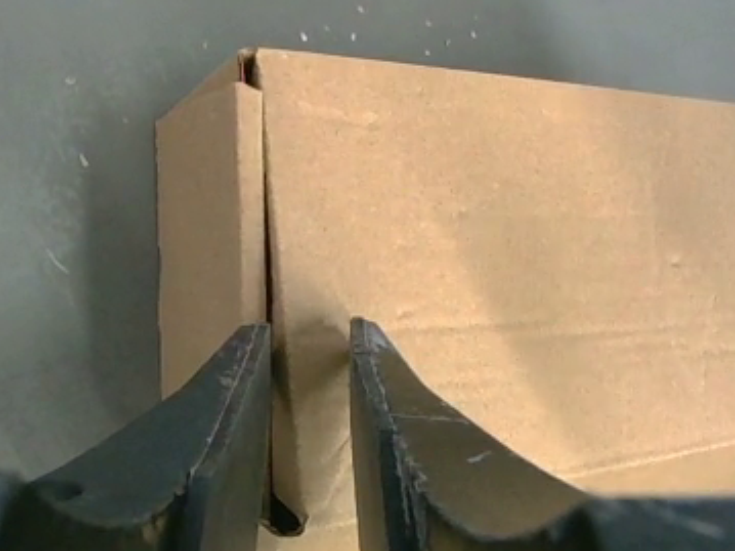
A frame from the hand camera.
- is the point at 604,46 further away than 10 cm from cam
- yes
- Of the point at 265,533 and the point at 453,486, which has the smaller depth?
- the point at 453,486
- Estimate, in the real 3D scene, the distance from the point at 453,486 to the point at 604,46.
- 24 cm
- If you measured from the camera, would the point at 189,300 or the point at 713,214 be closer?
- the point at 189,300
- camera distance: the point at 187,341 less than the point at 682,46?
- yes
- Find the real distance, not the image one, between the point at 187,341 and the point at 682,46.
- 23 cm
